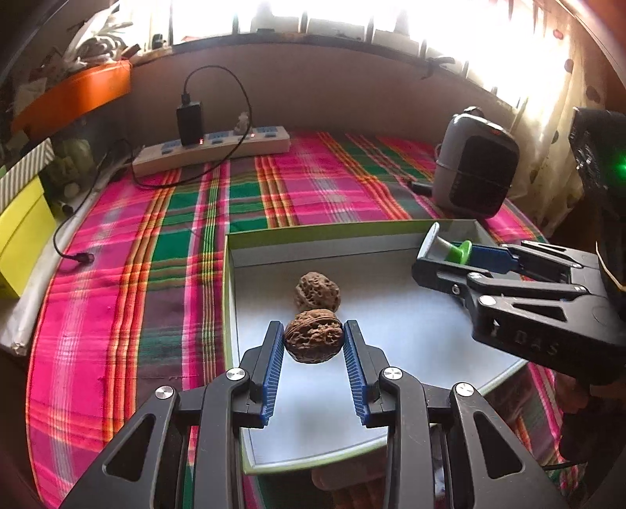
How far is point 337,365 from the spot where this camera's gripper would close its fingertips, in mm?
32

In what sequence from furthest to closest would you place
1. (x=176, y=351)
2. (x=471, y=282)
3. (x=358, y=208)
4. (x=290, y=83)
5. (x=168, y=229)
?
(x=290, y=83)
(x=358, y=208)
(x=168, y=229)
(x=176, y=351)
(x=471, y=282)

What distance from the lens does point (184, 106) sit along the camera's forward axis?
0.260 meters

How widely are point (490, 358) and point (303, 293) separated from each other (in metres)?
0.159

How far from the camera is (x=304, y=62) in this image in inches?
13.71

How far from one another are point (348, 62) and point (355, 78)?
0.041m

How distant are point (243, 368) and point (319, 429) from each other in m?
0.068

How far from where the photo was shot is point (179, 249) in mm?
192

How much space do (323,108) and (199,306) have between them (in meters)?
0.461

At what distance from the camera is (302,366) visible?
0.137m

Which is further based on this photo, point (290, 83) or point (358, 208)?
point (290, 83)

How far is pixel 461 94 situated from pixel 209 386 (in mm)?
727

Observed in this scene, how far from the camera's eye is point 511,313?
0.066m

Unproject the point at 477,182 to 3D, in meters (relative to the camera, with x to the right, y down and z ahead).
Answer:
(0.203, -0.103, 0.232)

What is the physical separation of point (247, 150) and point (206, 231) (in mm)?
181

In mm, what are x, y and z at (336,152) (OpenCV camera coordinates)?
(39, -188, 367)

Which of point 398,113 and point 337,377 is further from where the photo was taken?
point 398,113

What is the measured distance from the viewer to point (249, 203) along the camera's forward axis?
0.243 metres

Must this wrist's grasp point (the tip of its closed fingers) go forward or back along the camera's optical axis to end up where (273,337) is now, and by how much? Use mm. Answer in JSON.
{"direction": "back", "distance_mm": 29}

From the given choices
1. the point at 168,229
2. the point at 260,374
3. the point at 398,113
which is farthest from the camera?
the point at 398,113

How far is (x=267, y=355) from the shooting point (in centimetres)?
8.8

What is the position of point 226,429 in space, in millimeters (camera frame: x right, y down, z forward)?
(-23, 44, 51)

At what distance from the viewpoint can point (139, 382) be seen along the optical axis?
11.4 centimetres

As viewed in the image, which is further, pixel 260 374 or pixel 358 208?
pixel 358 208

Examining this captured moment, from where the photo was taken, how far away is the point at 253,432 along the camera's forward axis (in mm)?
108

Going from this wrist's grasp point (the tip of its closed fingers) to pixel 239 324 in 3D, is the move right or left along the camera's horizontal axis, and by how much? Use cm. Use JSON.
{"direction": "left", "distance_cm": 4.8}

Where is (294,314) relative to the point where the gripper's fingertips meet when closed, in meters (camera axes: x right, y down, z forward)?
(-0.012, -0.002, 0.031)
